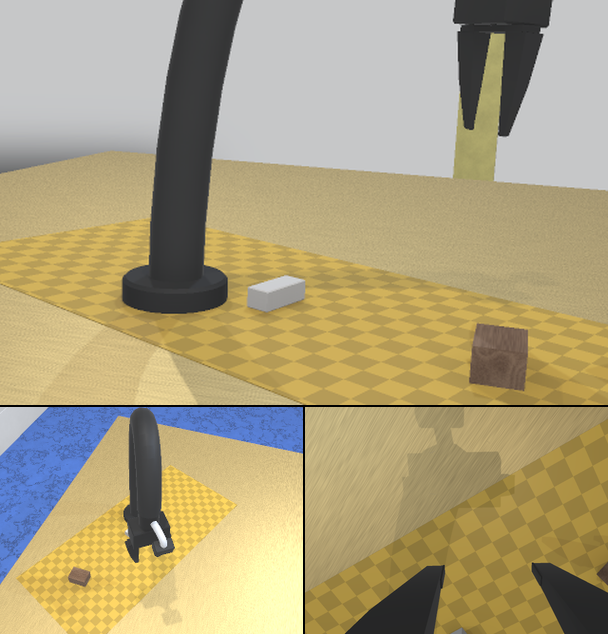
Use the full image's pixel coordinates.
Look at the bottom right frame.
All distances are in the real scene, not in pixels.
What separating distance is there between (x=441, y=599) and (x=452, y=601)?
0.044ft

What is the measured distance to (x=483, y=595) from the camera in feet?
1.003

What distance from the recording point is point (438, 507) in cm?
27.9

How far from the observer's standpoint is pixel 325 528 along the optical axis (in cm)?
29.2

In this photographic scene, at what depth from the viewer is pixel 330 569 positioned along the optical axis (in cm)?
30.6

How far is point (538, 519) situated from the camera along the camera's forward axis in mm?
276

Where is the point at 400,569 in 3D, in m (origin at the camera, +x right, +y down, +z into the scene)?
(-0.065, 0.057, 0.301)

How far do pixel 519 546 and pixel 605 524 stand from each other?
96 millimetres

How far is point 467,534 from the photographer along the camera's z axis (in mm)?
285

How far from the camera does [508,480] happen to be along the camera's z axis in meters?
0.266

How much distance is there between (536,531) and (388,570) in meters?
0.175

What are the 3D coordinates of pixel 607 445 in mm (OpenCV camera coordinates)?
(154, -76, 251)

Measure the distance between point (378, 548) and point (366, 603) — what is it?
7.5 cm

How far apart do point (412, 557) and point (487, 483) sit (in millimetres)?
121

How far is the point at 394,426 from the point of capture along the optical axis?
25.8 cm

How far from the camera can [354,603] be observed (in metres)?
0.317

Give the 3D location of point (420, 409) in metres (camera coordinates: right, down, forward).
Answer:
(-0.035, -0.109, 0.252)

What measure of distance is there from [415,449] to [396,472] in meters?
0.031
